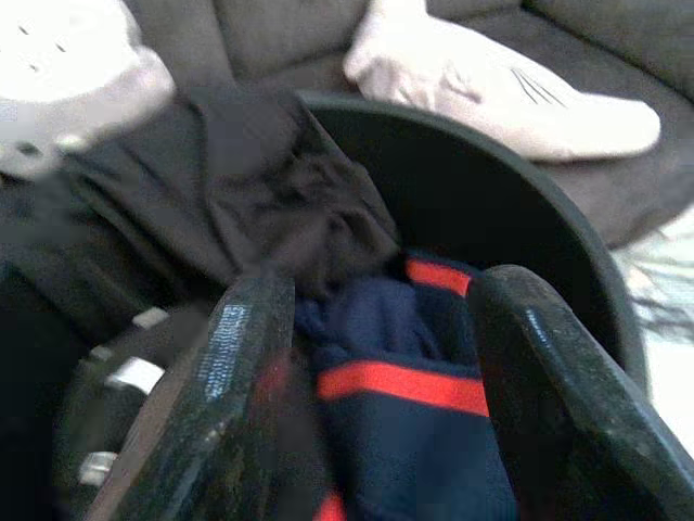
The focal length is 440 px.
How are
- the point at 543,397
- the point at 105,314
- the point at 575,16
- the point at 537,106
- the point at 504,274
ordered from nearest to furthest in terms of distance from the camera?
the point at 543,397
the point at 504,274
the point at 105,314
the point at 537,106
the point at 575,16

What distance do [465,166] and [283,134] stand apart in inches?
4.70

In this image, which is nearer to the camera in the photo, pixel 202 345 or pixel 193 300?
pixel 202 345

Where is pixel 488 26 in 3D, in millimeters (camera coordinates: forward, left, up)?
(946, -293, 502)

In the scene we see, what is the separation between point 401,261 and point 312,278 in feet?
0.234

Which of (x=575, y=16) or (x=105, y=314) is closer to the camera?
(x=105, y=314)

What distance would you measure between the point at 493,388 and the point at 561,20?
107.9 centimetres

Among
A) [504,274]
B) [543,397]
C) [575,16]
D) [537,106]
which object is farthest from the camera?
[575,16]

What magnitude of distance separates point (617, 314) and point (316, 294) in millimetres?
172

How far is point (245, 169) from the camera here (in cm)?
27.5

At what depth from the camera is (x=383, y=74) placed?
0.656 m

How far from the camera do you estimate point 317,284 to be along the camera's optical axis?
289 mm

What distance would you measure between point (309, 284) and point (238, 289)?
20.6cm

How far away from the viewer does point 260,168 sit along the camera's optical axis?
0.280 meters

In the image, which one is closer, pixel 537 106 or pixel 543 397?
pixel 543 397

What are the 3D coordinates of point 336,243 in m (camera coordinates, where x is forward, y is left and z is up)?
(0.295, 0.010, 0.011)

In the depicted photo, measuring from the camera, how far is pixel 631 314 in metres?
0.200

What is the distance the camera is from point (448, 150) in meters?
0.287

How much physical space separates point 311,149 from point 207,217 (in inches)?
3.43

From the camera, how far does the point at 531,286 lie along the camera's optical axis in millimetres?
83

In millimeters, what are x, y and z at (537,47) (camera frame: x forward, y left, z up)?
(907, -382, 439)

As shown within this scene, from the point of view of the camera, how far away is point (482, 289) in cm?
9.4

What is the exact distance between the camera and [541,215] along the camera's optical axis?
0.248m
